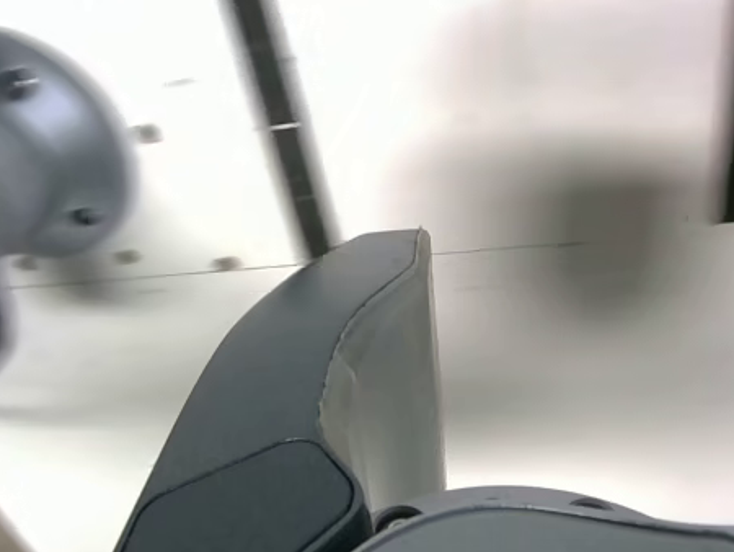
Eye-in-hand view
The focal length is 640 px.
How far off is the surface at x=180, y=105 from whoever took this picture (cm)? Roughly 28.0 centimetres
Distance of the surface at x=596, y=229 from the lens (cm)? Roughly 27.9 centimetres
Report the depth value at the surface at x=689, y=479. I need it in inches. Roughly 13.9 inches
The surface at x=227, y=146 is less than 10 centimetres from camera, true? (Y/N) N
